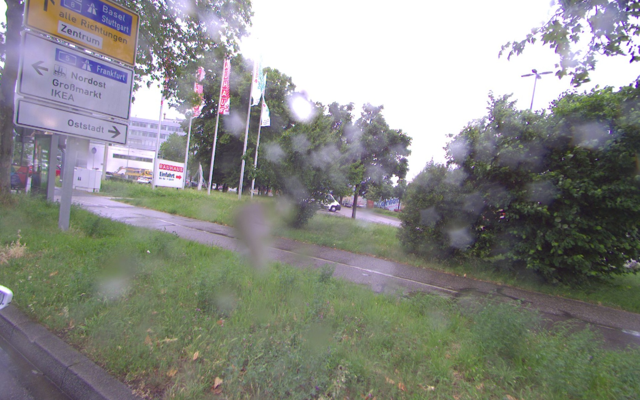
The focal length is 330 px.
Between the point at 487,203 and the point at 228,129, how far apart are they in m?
41.5

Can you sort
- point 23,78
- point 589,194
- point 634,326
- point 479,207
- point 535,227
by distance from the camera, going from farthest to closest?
point 479,207 > point 535,227 > point 589,194 > point 23,78 > point 634,326

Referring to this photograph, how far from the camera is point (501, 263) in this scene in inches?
362

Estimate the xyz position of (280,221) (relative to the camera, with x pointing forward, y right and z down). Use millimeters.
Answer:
(15668, -1945, 591)

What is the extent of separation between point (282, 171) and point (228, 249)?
15.8 feet

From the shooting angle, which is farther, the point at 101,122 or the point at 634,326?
the point at 101,122

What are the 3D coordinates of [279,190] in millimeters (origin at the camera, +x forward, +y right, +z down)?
(13638, -1754, -742)

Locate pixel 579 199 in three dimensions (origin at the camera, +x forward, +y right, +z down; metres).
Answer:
(7.19, 5.64, -0.20)

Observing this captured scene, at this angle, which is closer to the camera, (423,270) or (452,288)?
(452,288)

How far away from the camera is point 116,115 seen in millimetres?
7353

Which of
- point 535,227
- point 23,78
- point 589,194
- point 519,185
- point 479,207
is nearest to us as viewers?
point 23,78

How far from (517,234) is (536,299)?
1653 millimetres

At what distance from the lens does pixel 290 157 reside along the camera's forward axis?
488 inches

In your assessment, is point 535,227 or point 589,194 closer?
point 589,194

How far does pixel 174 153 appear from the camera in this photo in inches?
314

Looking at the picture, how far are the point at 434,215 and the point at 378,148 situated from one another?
10259 mm

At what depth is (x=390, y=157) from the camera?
18531 mm

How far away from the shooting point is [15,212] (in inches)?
324

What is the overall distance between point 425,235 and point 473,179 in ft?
7.35

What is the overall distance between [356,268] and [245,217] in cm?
782

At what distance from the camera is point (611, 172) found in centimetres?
719

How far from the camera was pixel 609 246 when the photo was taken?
708 centimetres

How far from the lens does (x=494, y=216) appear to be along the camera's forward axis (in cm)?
980
